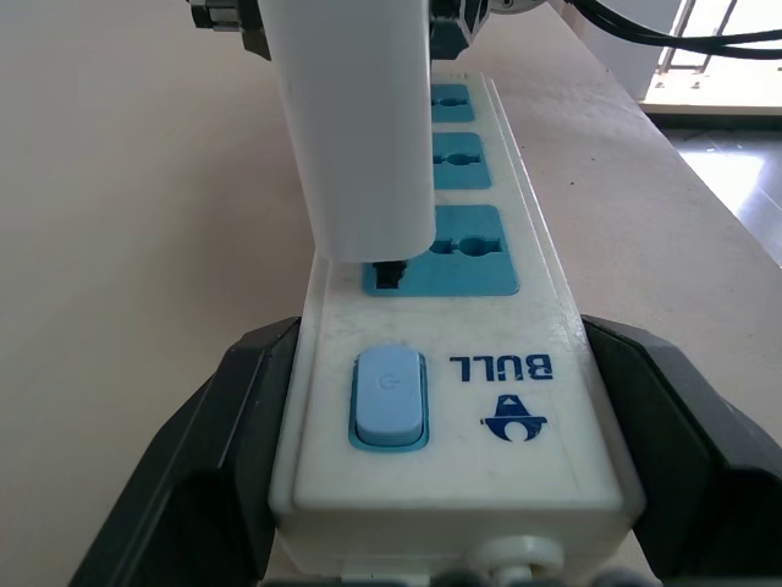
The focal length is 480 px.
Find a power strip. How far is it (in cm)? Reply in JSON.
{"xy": [519, 477], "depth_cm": 7.0}
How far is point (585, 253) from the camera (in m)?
0.162
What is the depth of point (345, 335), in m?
0.091
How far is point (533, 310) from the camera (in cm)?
9.5
